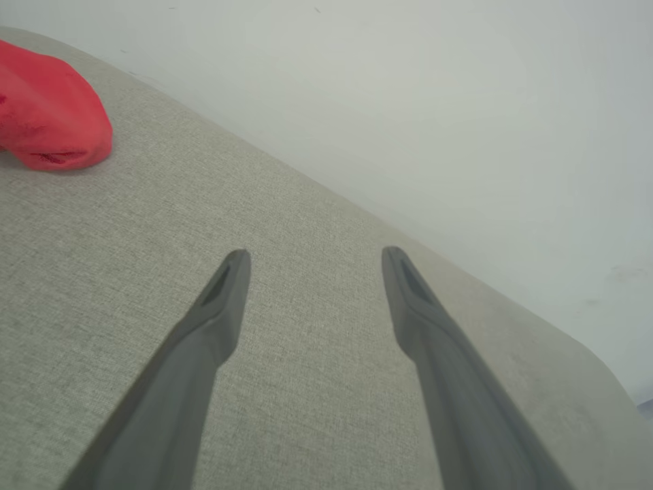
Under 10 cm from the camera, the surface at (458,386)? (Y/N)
Y
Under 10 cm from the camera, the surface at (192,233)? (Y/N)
N
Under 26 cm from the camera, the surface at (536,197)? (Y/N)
N
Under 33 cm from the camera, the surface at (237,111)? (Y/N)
N
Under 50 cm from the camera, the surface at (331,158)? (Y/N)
N
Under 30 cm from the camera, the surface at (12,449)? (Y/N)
Y
